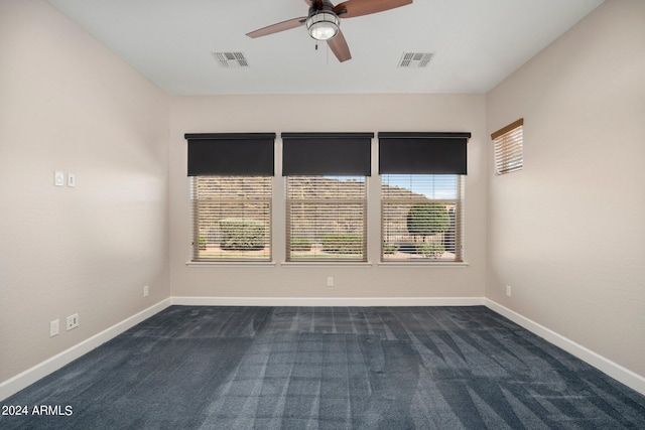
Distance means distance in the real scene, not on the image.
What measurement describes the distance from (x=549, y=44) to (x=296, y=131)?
2965 millimetres

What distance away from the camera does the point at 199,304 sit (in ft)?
12.4

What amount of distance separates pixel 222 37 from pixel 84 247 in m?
2.42

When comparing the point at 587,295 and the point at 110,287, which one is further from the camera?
the point at 110,287

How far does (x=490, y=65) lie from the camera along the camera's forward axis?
3078 mm

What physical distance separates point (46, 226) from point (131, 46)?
1.96 m

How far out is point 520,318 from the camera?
3.08 m

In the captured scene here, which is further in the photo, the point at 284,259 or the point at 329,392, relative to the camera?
the point at 284,259

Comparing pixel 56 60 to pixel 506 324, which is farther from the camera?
pixel 506 324

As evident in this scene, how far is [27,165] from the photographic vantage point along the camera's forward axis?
2.03 meters

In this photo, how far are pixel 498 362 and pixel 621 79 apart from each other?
252cm

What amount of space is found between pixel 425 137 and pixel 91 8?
381cm

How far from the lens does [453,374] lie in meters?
2.15

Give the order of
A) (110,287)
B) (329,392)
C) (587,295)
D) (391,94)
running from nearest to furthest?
(329,392) → (587,295) → (110,287) → (391,94)

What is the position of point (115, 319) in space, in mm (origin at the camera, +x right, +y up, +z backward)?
(-2247, -1137, -2852)

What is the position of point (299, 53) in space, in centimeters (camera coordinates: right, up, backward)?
(-25, 175, -285)

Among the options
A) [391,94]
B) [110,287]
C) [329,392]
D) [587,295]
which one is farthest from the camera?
[391,94]

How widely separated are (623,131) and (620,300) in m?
1.33

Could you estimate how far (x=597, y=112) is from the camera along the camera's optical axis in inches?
88.4

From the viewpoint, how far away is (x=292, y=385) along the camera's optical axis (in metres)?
2.01

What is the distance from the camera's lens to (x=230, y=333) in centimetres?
291

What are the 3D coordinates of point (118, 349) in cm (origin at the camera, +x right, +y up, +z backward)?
(-198, -131, -255)

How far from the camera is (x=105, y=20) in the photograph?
239 cm
